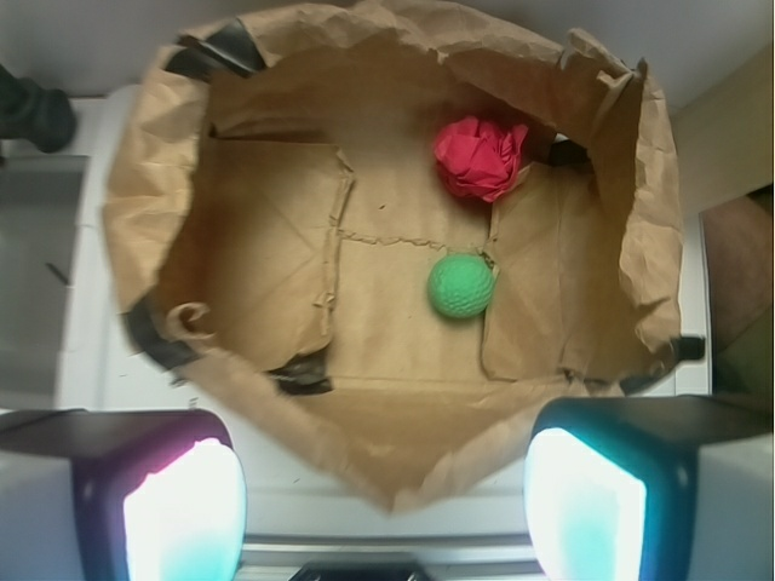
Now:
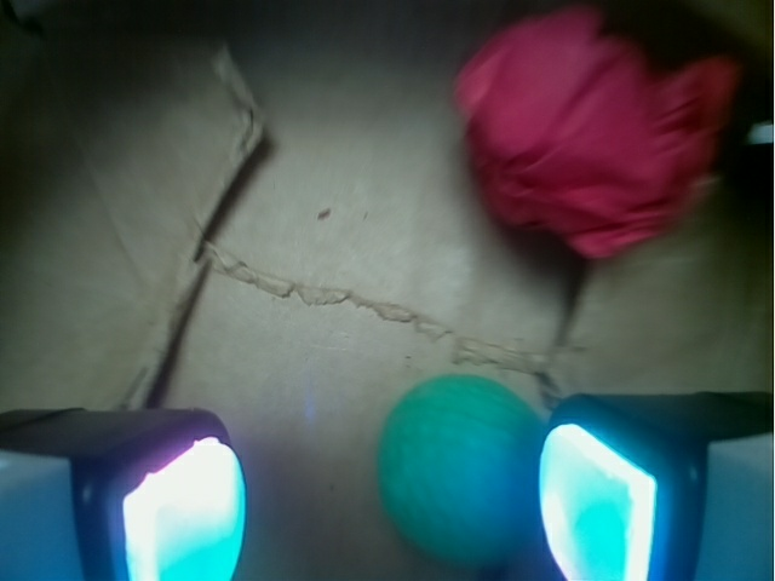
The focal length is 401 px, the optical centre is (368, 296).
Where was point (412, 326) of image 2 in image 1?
[428, 246]
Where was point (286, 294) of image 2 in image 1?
[375, 243]
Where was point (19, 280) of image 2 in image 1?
[252, 258]
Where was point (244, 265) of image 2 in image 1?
[355, 234]
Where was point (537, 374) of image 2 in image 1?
[482, 254]
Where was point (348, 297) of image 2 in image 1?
[400, 239]
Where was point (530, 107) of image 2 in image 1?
[460, 158]
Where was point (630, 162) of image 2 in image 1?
[493, 170]
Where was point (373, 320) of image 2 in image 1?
[412, 246]
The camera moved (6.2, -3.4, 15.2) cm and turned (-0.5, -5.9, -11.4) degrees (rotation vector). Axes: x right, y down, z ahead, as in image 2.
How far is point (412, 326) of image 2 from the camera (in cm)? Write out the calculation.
Same point in image 1: (428, 246)
Lens distortion: small
Without the rotation = (428, 246) rotated by (0.5, 5.9, 11.4) degrees = (480, 259)
Shift in x = 480 − 412 = 68 px
Pixels from centre = 480 − 368 = 112 px
Depth = (focal length × move right − pixels from centre × move ahead) / shift = (401 × 6.2 − 112 × 15.2) / 68 = (2486.2 − 1702.4) / 68 = 783.8 / 68 = 11.5 cm
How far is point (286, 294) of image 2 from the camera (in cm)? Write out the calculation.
Same point in image 1: (375, 243)
Lens distortion: small
Without the rotation = (375, 243) rotated by (0.5, 5.9, 11.4) degrees = (427, 246)
Shift in x = 427 − 286 = 141 px
Pixels from centre = 427 − 368 = 59 px
Depth = (focal length × move right − pixels from centre × move ahead) / shift = (401 × 6.2 − 59 × 15.2) / 141 = (2486.2 − 896.8) / 141 = 1589.4 / 141 = 11.3 cm
